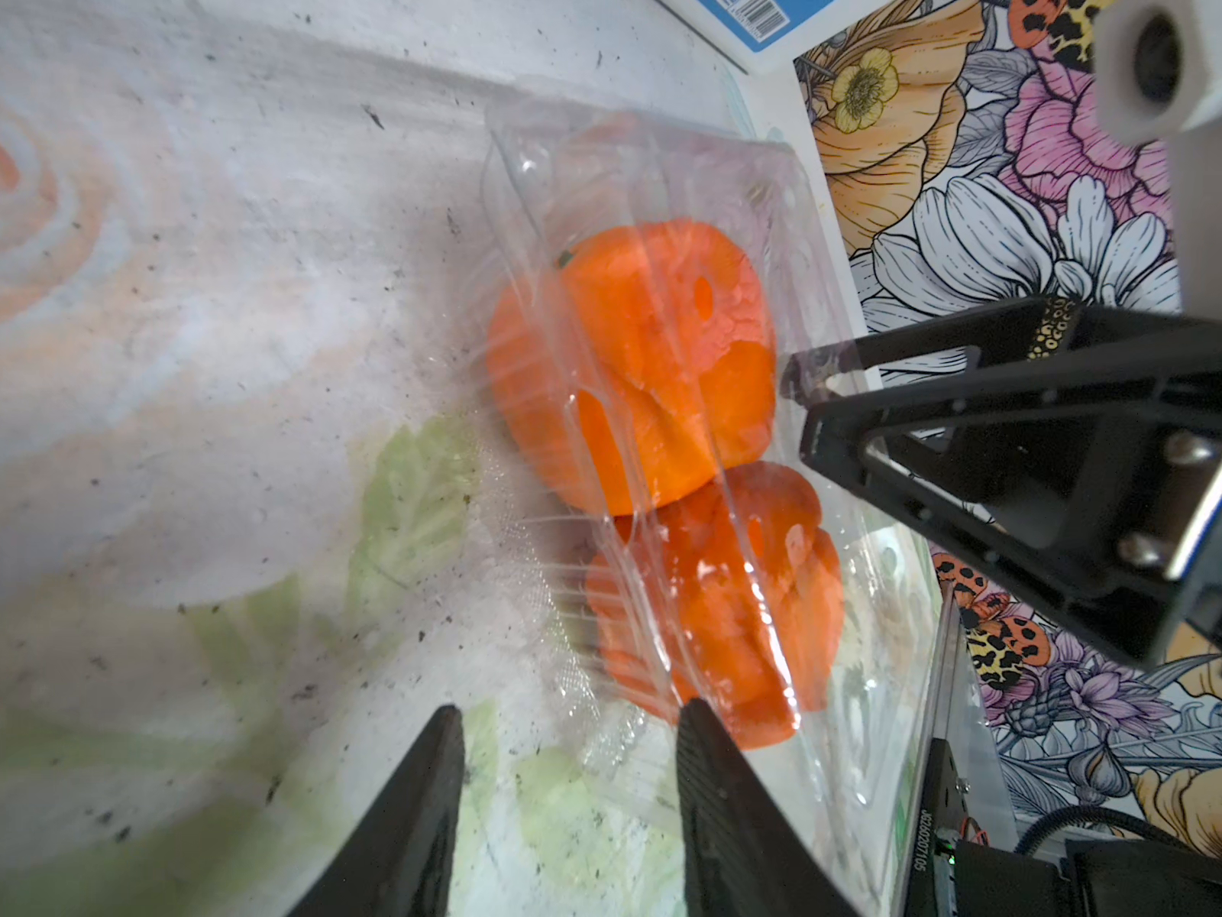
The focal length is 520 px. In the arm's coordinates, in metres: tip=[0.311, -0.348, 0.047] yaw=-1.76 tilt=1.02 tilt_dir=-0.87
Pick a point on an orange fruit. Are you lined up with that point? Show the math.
Orange fruit: pixel (661, 319)
Where the gripper would land if it went straight down: (454, 701)
Offset right in the image ~ 0.023 m
Offset up in the image ~ 0.085 m
Image right, in the arm's axes = (cos(yaw), sin(yaw)) = (cos(-1.76), sin(-1.76)) = (-0.188, -0.982)
Image up, in the arm's axes = (-sin(yaw), cos(yaw)) = (0.982, -0.188)
Move = offset right * image right + offset up * image up = 0.023 * (-0.188, -0.982) + 0.085 * (0.982, -0.188) = (0.079, -0.039) m
Goal = tip + move = (0.311, -0.348) + (0.079, -0.039) = (0.390, -0.387) m
Length of the move = sqrt(0.079**2 + (-0.039)**2) = 0.088 m
Lined up (within 0.02 m)? 0.088 >= 0.02, so no
